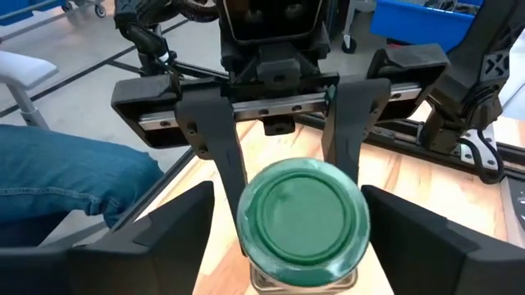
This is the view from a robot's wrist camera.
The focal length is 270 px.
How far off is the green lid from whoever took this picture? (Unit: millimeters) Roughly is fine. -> 87 millimeters
